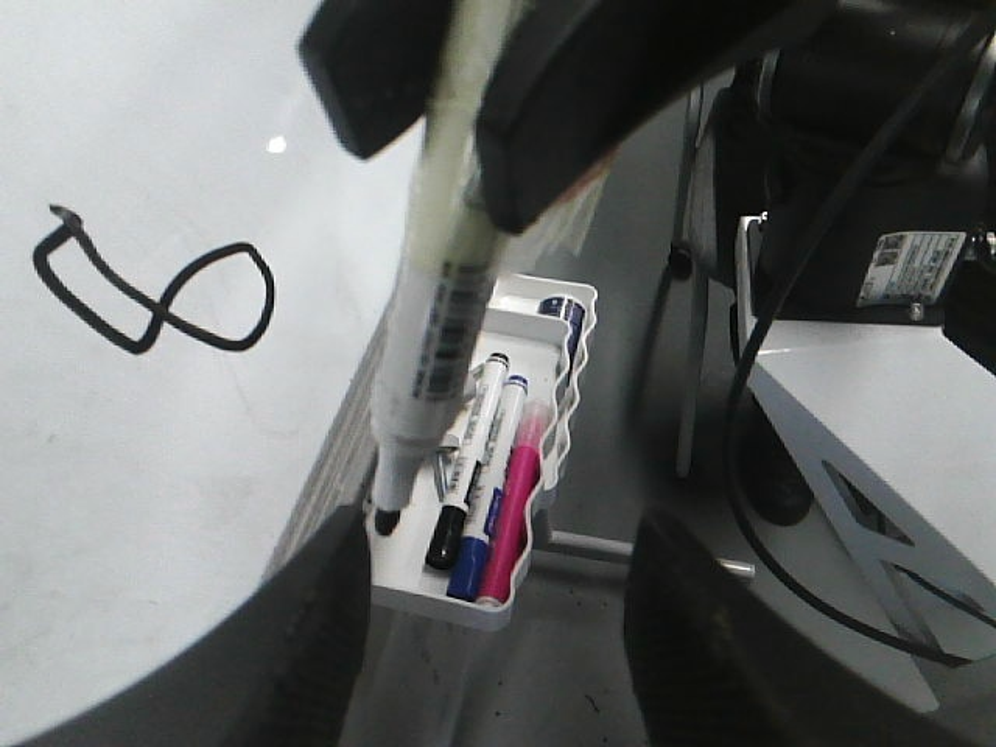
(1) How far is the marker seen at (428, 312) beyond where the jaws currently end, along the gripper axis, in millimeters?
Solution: For the fingertips to be even with the marker seen at (428, 312), the arm must advance 10 mm.
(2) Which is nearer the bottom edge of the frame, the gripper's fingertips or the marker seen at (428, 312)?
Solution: The gripper's fingertips are closer to the bottom edge than the marker seen at (428, 312).
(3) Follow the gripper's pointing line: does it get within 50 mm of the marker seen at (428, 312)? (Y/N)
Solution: Y
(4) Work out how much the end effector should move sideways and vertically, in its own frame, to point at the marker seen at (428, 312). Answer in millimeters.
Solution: In the gripper's own frame, pointing the fingers straight at the marker seen at (428, 312) calls for a shift of 10 mm left and 36 mm up.
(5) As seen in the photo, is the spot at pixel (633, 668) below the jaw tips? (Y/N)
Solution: Y.
